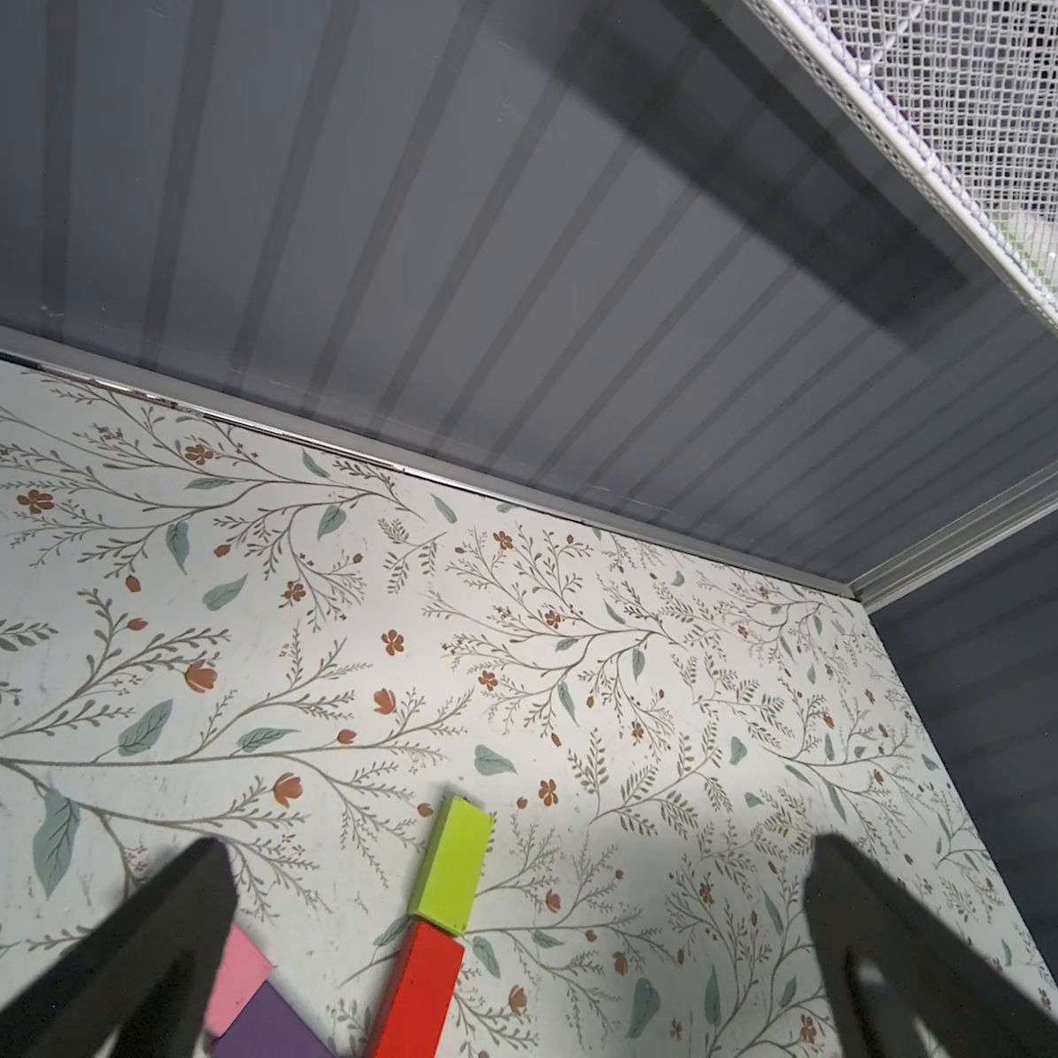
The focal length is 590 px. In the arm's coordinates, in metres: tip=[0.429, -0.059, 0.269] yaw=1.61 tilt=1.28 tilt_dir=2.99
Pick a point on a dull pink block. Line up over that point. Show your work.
Dull pink block: at (242, 975)
Going straight down, the gripper lands at: (205, 1022)
Gap right in the picture: about 0.008 m
Gap up in the picture: about 0.015 m
Picture right, in the arm's axes = (cos(yaw), sin(yaw)) = (cos(1.61), sin(1.61)) = (-0.039, 0.999)
Picture up, in the arm's axes = (-sin(yaw), cos(yaw)) = (-0.999, -0.039)
Move = gap right * picture right + gap up * picture up = 0.008 * (-0.039, 0.999) + 0.015 * (-0.999, -0.039) = (-0.015, 0.007) m
Goal = tip + move = (0.429, -0.059) + (-0.015, 0.007) = (0.414, -0.052) m
Distance to move = sqrt((-0.015)^2 + 0.007^2) = 0.017 m
Already lined up (within 0.02 m)? 0.017 < 0.02, so yes
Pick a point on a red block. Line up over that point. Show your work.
Red block: at (430, 957)
Going straight down, the gripper lands at: (205, 1022)
Gap right in the picture: about 0.095 m
Gap up in the picture: about 0.027 m
Picture right, in the arm's axes = (cos(yaw), sin(yaw)) = (cos(1.61), sin(1.61)) = (-0.039, 0.999)
Picture up, in the arm's axes = (-sin(yaw), cos(yaw)) = (-0.999, -0.039)
Move = gap right * picture right + gap up * picture up = 0.095 * (-0.039, 0.999) + 0.027 * (-0.999, -0.039) = (-0.031, 0.094) m
Goal = tip + move = (0.429, -0.059) + (-0.031, 0.094) = (0.398, 0.035) m
Distance to move = sqrt((-0.031)^2 + 0.094^2) = 0.099 m
Already lined up (within 0.02 m)? 0.099 >= 0.02, so no
